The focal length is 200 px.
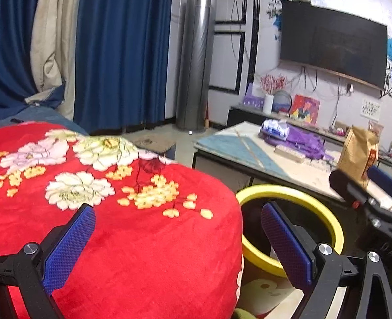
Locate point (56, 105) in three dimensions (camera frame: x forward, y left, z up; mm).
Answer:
(1246, 1051, 405)

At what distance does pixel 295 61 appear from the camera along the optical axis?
1.822m

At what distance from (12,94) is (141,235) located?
1.693 metres

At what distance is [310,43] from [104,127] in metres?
2.360

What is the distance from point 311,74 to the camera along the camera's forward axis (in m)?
1.815

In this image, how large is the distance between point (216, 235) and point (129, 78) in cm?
205.7

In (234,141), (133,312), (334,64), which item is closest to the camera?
(133,312)

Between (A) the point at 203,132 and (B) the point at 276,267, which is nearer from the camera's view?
(B) the point at 276,267

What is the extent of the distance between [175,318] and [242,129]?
4.150 ft

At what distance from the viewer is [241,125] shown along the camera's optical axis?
139.3 centimetres

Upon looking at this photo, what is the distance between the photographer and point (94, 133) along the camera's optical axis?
6.302ft

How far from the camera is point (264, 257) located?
11.51 inches

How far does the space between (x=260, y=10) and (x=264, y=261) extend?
260.3 cm

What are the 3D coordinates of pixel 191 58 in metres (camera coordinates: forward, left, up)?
(2.213, 0.034, 1.186)

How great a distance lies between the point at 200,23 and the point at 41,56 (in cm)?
178.3

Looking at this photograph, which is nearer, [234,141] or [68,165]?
[68,165]

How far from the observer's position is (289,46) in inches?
70.94

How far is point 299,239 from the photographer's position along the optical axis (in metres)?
0.080

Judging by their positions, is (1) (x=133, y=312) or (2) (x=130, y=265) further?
(2) (x=130, y=265)

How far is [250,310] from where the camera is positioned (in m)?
0.394

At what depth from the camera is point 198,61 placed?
2.222m

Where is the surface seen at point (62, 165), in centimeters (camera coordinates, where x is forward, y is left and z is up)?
(32.9, 25.2, -1.3)

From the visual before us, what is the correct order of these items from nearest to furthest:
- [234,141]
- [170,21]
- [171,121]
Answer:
[234,141], [170,21], [171,121]
